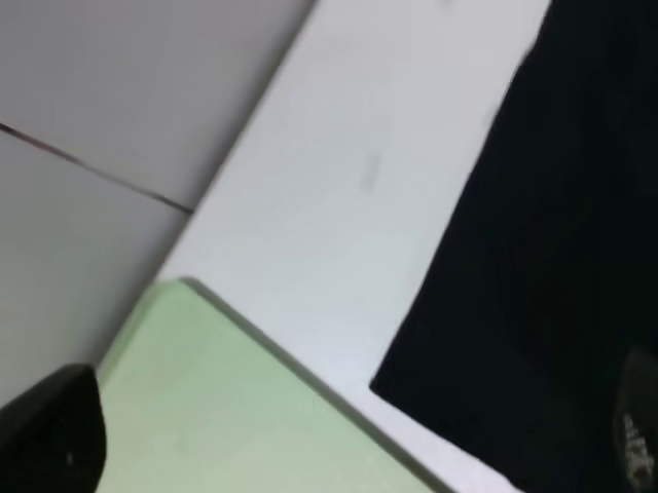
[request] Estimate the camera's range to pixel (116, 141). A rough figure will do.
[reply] Pixel (116, 141) sits about 0.49 meters away.
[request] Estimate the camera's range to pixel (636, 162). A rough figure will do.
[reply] Pixel (636, 162) sits about 0.39 meters away.
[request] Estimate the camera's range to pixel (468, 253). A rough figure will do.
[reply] Pixel (468, 253) sits about 0.41 meters away.
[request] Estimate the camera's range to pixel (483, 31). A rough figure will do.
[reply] Pixel (483, 31) sits about 0.45 meters away.
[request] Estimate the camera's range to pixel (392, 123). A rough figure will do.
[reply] Pixel (392, 123) sits about 0.47 meters away.
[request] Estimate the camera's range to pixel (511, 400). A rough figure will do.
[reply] Pixel (511, 400) sits about 0.41 meters away.
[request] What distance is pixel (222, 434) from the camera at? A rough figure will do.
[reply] Maybe 0.50 meters.
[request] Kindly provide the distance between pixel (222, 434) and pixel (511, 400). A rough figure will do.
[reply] About 0.23 meters apart.
